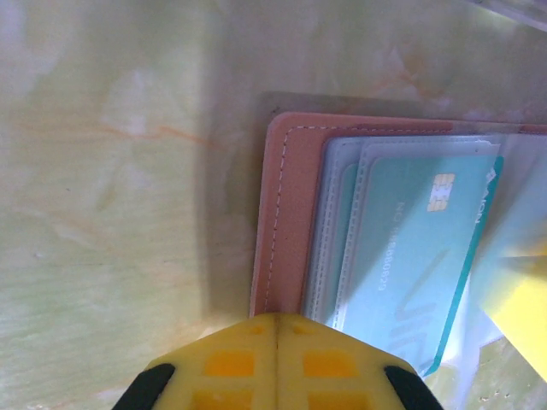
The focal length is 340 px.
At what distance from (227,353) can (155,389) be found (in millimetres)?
17

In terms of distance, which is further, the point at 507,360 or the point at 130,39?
the point at 507,360

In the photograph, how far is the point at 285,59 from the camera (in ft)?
0.239

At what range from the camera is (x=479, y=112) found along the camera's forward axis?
0.111 meters

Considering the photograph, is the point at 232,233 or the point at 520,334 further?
the point at 520,334

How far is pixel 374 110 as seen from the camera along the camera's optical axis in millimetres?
89

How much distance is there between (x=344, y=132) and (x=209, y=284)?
50 millimetres

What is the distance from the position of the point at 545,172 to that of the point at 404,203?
0.323ft

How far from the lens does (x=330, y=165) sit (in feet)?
0.263

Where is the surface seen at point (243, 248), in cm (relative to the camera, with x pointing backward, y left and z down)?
(-8.4, 0.8, 1.1)

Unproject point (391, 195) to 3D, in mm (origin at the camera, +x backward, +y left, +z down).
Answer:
(-91, -32, -3)

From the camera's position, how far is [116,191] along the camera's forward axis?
0.214 ft

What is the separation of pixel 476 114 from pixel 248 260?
0.089m

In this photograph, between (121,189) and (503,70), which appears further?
(503,70)

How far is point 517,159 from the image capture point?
13.1 centimetres

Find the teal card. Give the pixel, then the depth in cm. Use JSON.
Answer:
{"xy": [410, 265], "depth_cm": 10.3}

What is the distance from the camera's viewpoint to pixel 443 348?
0.129 m

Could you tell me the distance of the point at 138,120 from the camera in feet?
0.207
